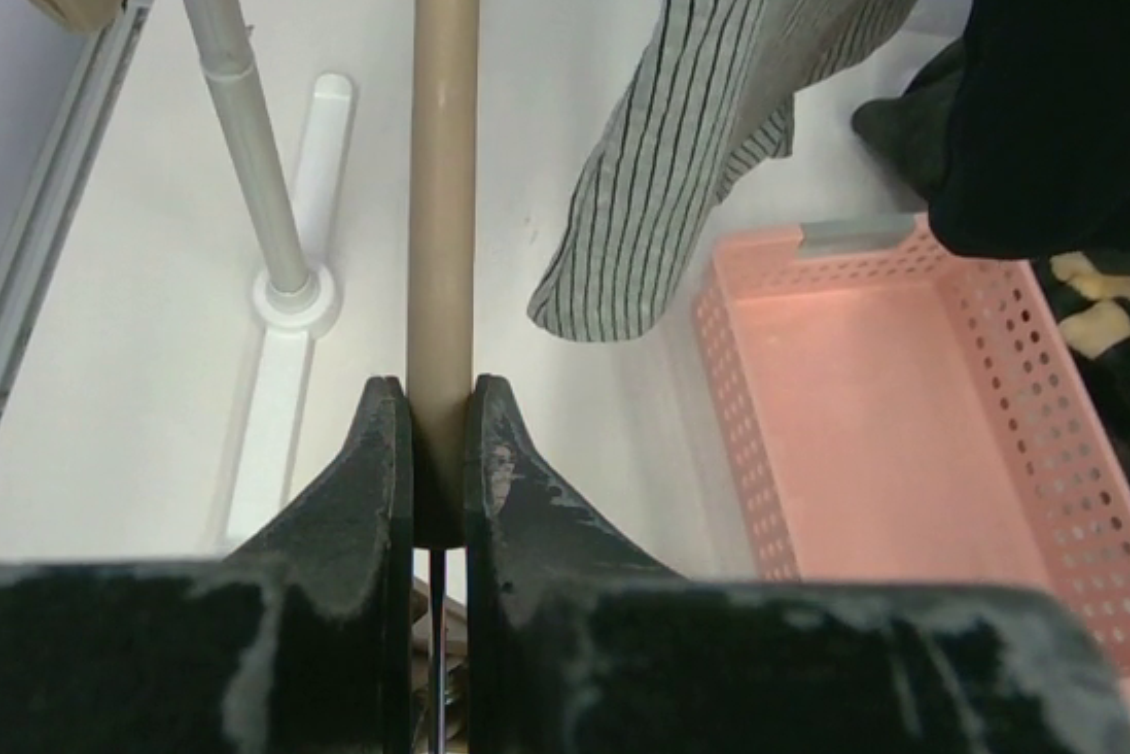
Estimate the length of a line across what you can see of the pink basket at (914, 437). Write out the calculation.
Actual span ≈ 22.2 cm
Edges: (756, 552), (1089, 404)
Span in the image = √((1089 − 756)² + (552 − 404)²) = 364 px
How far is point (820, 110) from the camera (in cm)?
71.9
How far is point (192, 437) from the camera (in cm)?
57.9
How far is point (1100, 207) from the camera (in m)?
0.336
